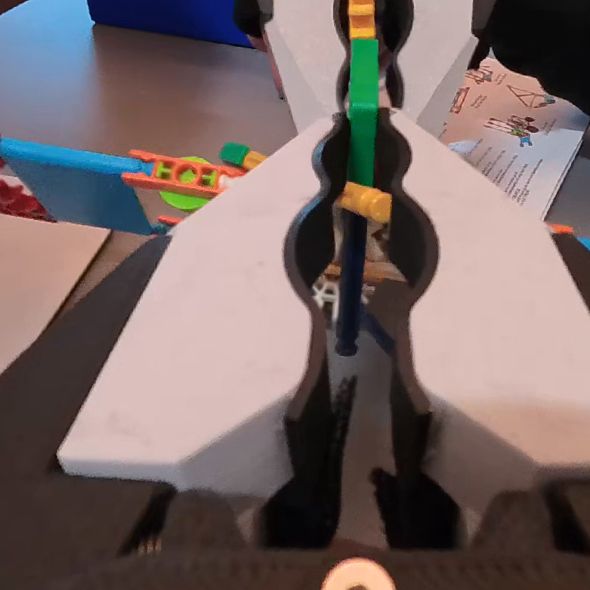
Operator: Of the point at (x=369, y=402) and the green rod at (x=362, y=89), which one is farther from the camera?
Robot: point at (x=369, y=402)
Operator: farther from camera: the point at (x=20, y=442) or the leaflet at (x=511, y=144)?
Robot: leaflet at (x=511, y=144)
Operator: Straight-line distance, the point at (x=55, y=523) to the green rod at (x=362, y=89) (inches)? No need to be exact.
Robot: 4
